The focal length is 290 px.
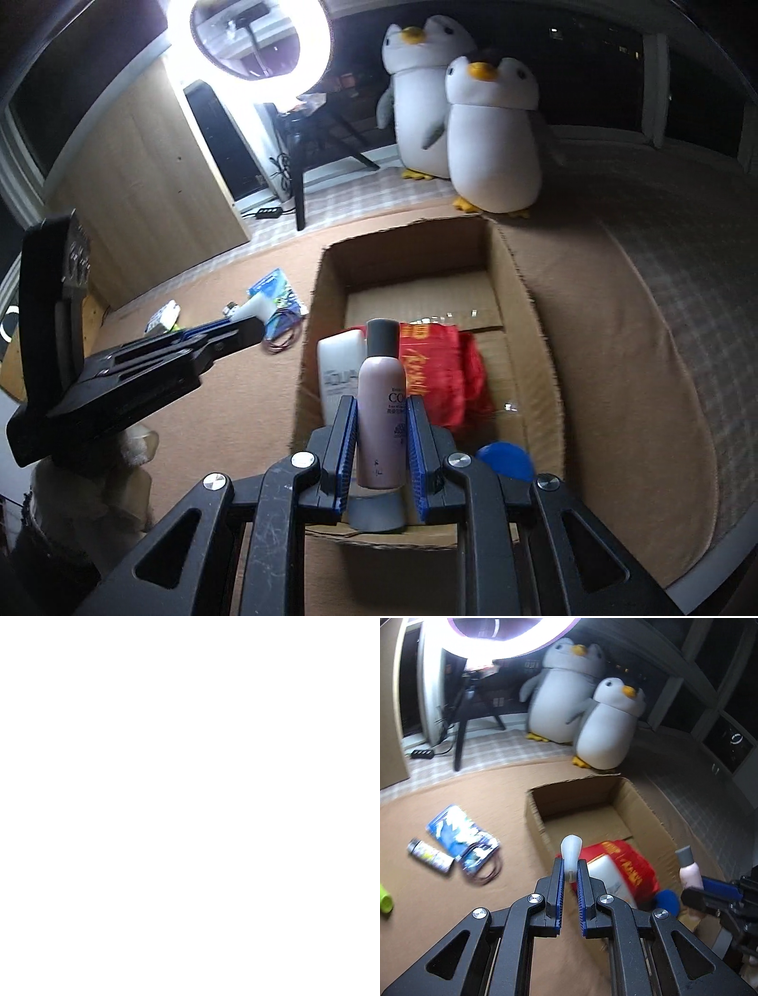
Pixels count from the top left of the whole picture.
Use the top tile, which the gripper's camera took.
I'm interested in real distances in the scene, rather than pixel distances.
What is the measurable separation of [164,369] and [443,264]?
26.9 cm

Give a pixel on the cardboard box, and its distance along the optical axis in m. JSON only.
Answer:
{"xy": [521, 303], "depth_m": 0.205}

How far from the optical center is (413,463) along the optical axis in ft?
0.286

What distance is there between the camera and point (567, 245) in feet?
0.935

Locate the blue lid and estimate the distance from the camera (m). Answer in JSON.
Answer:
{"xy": [505, 460], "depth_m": 0.176}

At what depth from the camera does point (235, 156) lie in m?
0.470

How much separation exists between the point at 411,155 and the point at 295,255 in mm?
241

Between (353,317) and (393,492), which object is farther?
(353,317)

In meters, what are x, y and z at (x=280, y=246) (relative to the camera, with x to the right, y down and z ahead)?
(-0.160, -0.132, 0.436)

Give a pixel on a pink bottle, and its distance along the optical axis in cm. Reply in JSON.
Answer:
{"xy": [381, 403], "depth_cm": 11.1}

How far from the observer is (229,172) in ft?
1.650

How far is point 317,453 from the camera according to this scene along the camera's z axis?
0.087 meters

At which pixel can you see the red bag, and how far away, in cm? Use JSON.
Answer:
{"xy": [445, 369], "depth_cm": 20.2}

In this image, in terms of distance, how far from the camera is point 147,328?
1.278 feet

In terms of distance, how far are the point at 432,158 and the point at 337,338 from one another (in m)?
0.331

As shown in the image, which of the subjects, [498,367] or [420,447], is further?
[498,367]

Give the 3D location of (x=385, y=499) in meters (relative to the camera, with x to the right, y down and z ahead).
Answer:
(0.004, 0.116, 0.174)

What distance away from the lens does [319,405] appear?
0.223 meters

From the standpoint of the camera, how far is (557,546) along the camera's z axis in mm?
42

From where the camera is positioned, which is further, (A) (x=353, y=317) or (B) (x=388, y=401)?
(A) (x=353, y=317)

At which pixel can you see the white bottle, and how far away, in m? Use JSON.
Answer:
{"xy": [338, 369], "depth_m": 0.202}

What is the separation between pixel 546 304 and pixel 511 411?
4.60 inches

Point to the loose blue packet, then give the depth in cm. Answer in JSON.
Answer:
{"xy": [275, 284], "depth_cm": 37.4}
